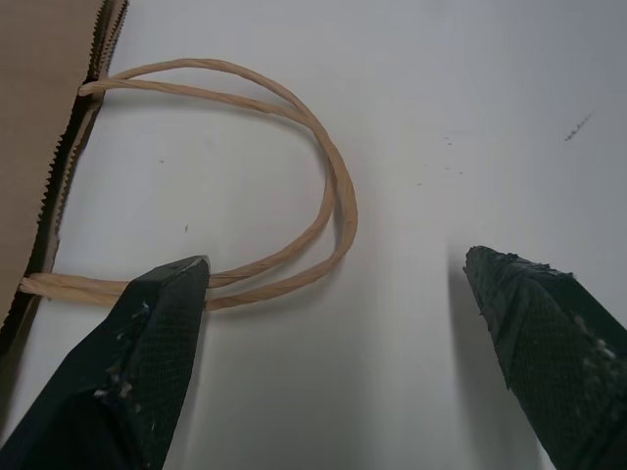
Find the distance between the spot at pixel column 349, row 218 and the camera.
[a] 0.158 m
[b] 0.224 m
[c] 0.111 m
[c]
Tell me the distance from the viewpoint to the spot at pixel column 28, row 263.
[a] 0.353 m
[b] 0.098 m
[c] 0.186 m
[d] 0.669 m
[b]
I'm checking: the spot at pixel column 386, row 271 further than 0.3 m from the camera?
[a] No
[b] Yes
[a]
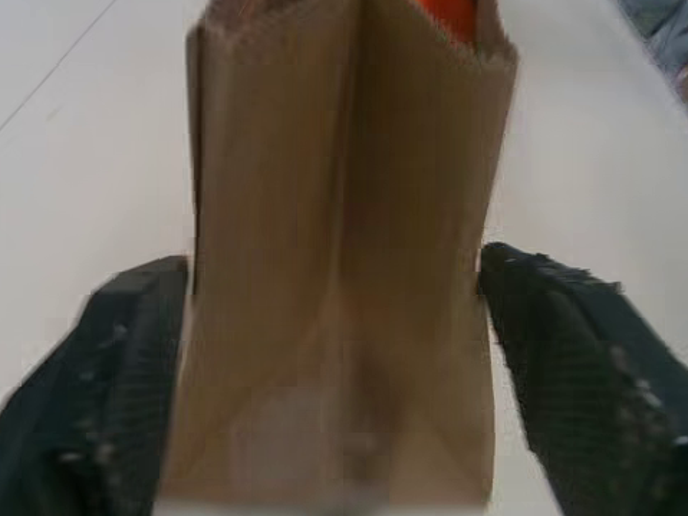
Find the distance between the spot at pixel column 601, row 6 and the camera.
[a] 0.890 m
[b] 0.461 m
[b]
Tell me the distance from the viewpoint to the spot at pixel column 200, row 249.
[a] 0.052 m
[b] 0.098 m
[b]
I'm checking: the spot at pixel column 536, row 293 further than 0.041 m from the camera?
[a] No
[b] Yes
[b]
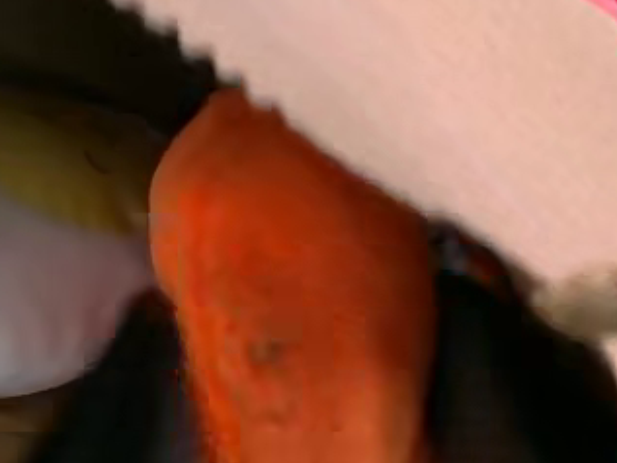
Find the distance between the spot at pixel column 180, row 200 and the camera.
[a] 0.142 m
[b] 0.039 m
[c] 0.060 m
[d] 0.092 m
[d]
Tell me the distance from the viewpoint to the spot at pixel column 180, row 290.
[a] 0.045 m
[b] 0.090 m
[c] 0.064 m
[b]
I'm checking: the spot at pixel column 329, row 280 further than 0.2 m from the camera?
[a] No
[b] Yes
[a]
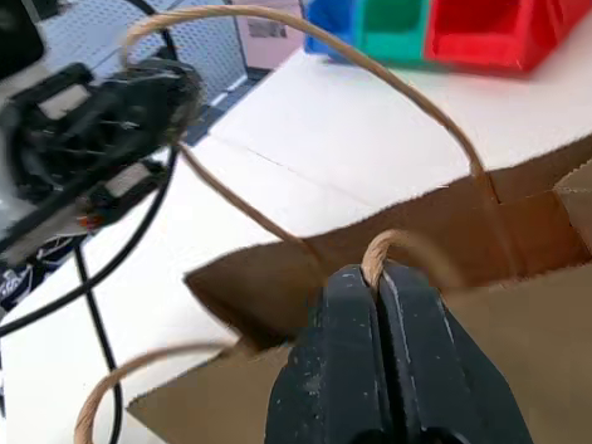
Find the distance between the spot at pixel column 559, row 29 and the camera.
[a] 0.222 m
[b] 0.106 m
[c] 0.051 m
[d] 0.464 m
[d]
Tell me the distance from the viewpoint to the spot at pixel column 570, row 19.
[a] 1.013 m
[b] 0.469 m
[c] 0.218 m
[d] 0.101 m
[b]
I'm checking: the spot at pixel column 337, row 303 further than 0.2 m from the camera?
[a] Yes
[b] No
[b]
